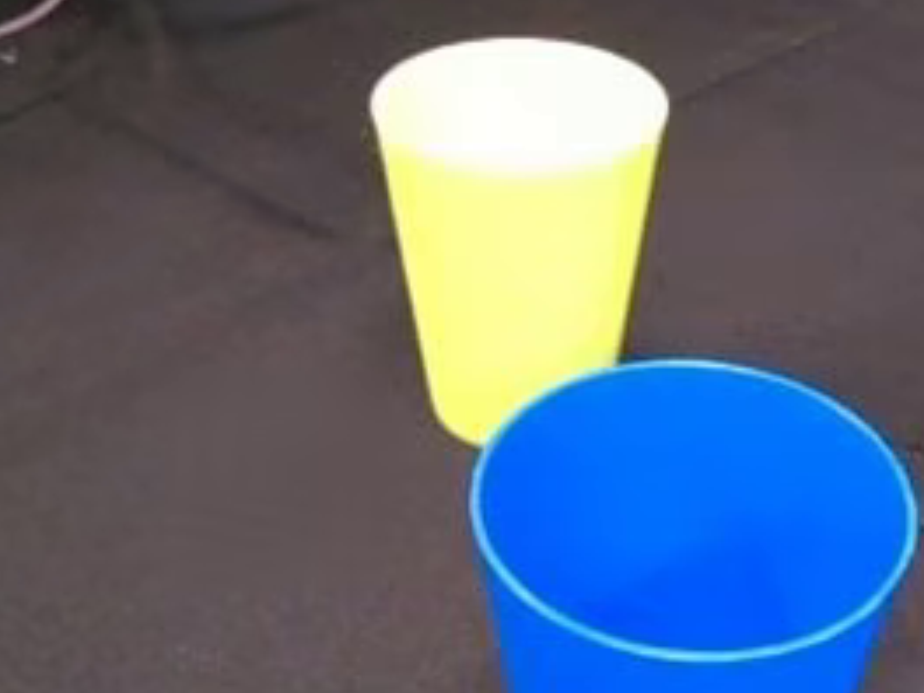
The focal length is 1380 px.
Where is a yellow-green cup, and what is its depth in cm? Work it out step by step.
Location: (516, 229)
Edges: (401, 258), (648, 207)
Apparent size = √((648 - 401)² + (258 - 207)²) = 252 px
Actual size ≈ 5.5 cm
Depth = focal length × actual size / apparent size = 1380 × 5.5 / 252 = 30.1 cm
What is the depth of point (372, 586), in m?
0.292
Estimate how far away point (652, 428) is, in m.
0.228
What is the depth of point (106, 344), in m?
0.357
